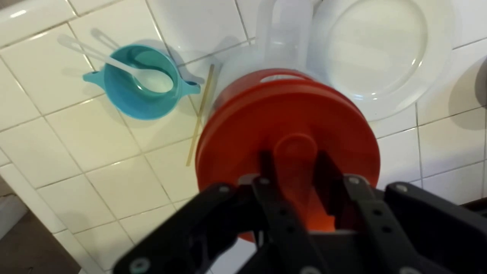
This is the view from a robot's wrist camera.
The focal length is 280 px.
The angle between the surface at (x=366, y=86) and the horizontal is 2 deg.
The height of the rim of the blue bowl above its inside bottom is 0.06 metres.
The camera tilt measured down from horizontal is 64 deg.
